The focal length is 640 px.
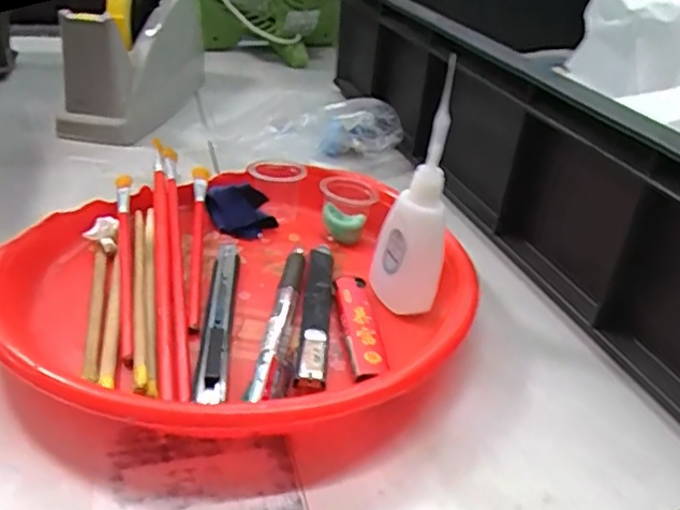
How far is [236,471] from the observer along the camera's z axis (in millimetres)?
268

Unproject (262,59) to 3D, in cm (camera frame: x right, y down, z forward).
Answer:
(-10.3, -26.0, 84.8)

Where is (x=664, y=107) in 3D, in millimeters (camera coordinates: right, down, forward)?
(176, -80, 346)

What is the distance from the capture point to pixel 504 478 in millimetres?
273

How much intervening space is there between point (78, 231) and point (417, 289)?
0.20 metres

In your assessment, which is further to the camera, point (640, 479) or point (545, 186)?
point (545, 186)

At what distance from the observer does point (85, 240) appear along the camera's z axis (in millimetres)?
385

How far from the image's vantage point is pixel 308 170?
436 mm

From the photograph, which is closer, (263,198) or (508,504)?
(508,504)

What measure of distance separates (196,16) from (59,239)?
1.406 feet

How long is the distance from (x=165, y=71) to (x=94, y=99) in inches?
3.59

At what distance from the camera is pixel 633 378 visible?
341 mm

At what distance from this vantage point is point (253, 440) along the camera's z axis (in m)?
0.28

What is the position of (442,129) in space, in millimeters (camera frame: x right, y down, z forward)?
(52, -64, 326)

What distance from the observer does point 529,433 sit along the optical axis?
0.982ft

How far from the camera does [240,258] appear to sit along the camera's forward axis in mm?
385

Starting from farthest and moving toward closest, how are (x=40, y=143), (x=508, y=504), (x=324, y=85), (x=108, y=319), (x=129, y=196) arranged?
(x=324, y=85), (x=40, y=143), (x=129, y=196), (x=108, y=319), (x=508, y=504)

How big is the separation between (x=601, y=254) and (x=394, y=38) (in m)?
0.30

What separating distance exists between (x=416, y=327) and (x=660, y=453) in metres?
0.13

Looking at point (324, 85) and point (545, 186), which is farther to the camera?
point (324, 85)

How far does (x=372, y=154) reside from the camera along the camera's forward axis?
0.55 metres

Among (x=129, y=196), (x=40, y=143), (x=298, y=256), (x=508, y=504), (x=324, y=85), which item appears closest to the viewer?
(x=508, y=504)

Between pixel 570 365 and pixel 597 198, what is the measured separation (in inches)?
3.56
